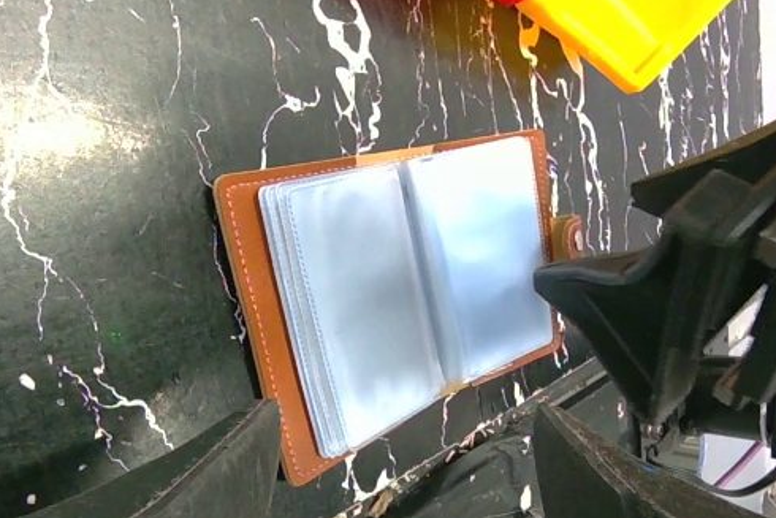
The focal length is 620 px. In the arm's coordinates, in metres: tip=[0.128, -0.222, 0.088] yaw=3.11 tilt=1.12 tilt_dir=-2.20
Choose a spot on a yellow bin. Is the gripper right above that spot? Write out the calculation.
Yellow bin: pixel (631, 21)
Where the gripper would land: (231, 395)
Gap right in the picture ≈ 0.183 m
Gap up in the picture ≈ 0.169 m
Picture right, in the arm's axes = (cos(yaw), sin(yaw)) = (cos(3.11), sin(3.11)) = (-1.000, 0.032)
Picture up, in the arm's axes = (-sin(yaw), cos(yaw)) = (-0.032, -1.000)
Move = gap right · picture right + gap up · picture up = 0.183 · (-1.000, 0.032) + 0.169 · (-0.032, -1.000) = (-0.188, -0.163) m
Target = tip + move = (0.128, -0.222) + (-0.188, -0.163) = (-0.060, -0.385) m
Distance to move = √((-0.188)² + (-0.163)²) = 0.249 m
Lined up (within 0.02 m)? 0.249 ≥ 0.02, so no
